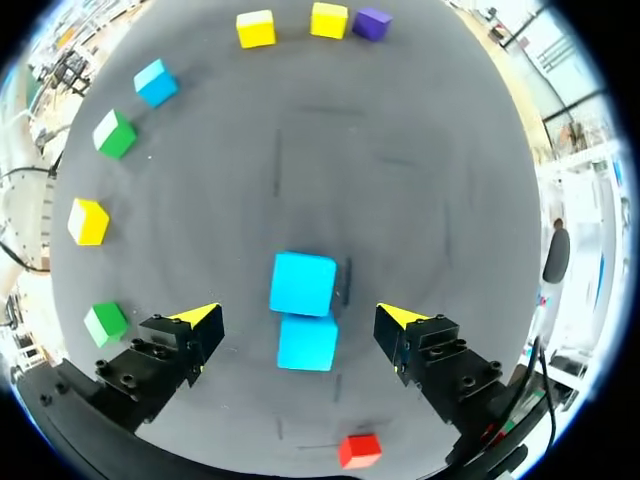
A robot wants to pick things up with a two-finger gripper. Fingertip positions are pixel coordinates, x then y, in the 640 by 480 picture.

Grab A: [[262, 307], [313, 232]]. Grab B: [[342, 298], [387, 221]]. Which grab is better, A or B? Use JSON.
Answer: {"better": "A", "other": "finger_hits_object"}

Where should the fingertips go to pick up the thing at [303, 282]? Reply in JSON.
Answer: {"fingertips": [[259, 307], [349, 300]]}

